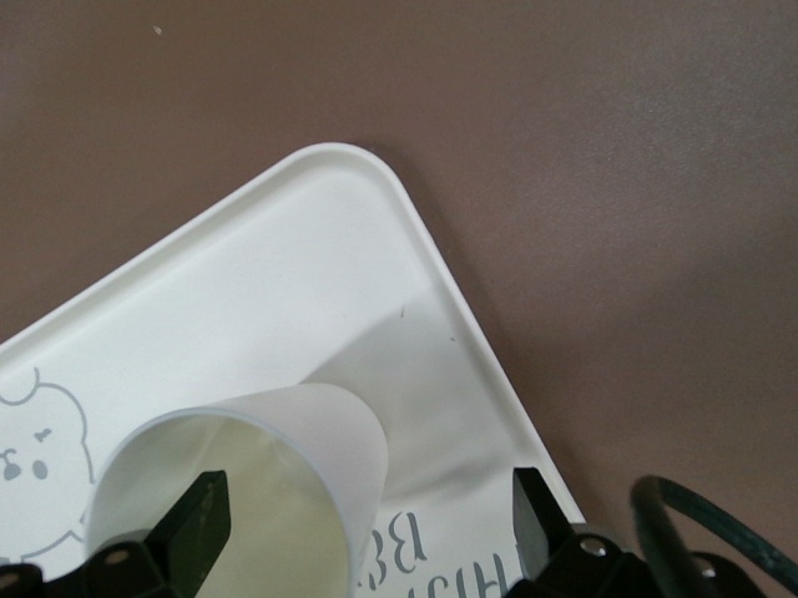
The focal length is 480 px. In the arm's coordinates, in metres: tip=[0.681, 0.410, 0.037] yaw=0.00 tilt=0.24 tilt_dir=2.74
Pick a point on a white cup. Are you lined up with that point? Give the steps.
White cup: pixel (301, 449)
Going straight down, the gripper lands at: (370, 476)
Error right in the picture ≈ -0.009 m
Error up in the picture ≈ 0.021 m
Picture right, in the arm's axes = (cos(yaw), sin(yaw)) = (cos(0.00), sin(0.00)) = (1.000, 0.000)
Picture up, in the arm's axes = (-sin(yaw), cos(yaw)) = (0.000, 1.000)
Move = error right × picture right + error up × picture up = -0.009 × (1.000, 0.000) + 0.021 × (0.000, 1.000) = (-0.009, 0.021) m
New position = tip + move = (0.681, 0.410) + (-0.009, 0.021) = (0.672, 0.431) m
Distance to move = √((-0.009)² + 0.021²) = 0.023 m
Lined up (within 0.02 m)? 0.023 ≥ 0.02, so no
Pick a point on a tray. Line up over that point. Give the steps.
Tray: pixel (312, 277)
Going straight down, the gripper lands at: (370, 476)
Error right in the picture ≈ -0.034 m
Error up in the picture ≈ 0.069 m
Picture right, in the arm's axes = (cos(yaw), sin(yaw)) = (cos(0.00), sin(0.00)) = (1.000, 0.000)
Picture up, in the arm's axes = (-sin(yaw), cos(yaw)) = (0.000, 1.000)
Move = error right × picture right + error up × picture up = -0.034 × (1.000, 0.000) + 0.069 × (0.000, 1.000) = (-0.034, 0.069) m
New position = tip + move = (0.681, 0.410) + (-0.034, 0.069) = (0.647, 0.479) m
Distance to move = √((-0.034)² + 0.069²) = 0.077 m
Already lined up (within 0.02 m)? 0.077 ≥ 0.02, so no
